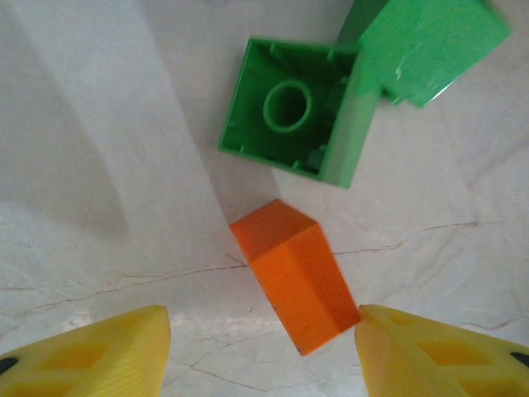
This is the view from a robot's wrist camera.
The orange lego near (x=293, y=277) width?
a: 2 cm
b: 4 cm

a: 2 cm

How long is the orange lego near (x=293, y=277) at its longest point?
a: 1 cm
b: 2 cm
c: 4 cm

c: 4 cm

